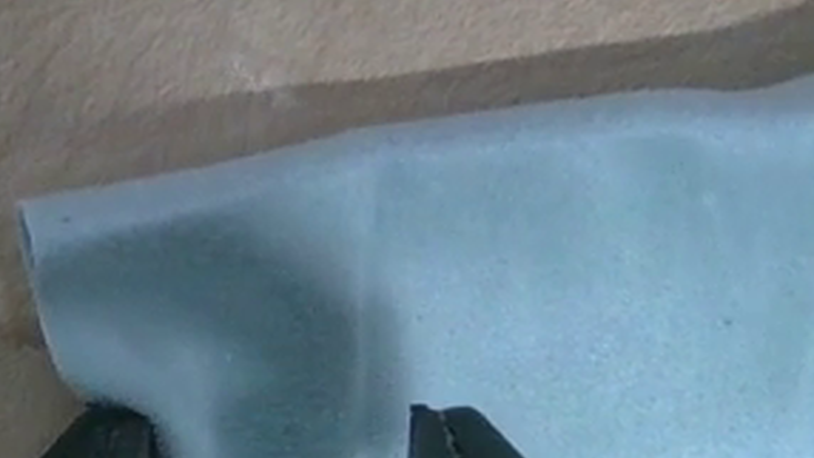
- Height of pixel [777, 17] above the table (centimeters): 0
